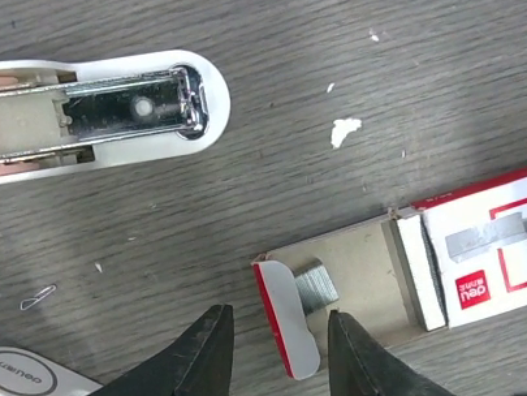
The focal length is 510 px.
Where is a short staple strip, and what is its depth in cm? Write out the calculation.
Location: (315, 288)
Endpoints: (304, 268), (324, 308)
Size in the image = √((324 - 304)² + (308 - 268)²) = 45 px
True size ≈ 1.4 cm
Depth = focal length × true size / size in the image = 510 × 1.4 / 45 = 15.9 cm
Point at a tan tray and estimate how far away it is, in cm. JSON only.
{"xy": [371, 271], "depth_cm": 16.0}
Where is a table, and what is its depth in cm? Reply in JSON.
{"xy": [415, 37], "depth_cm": 14.6}
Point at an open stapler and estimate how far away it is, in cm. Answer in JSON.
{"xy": [95, 110], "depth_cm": 12.8}
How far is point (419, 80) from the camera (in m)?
0.149
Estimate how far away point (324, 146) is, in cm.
15.0
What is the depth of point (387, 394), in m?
0.084
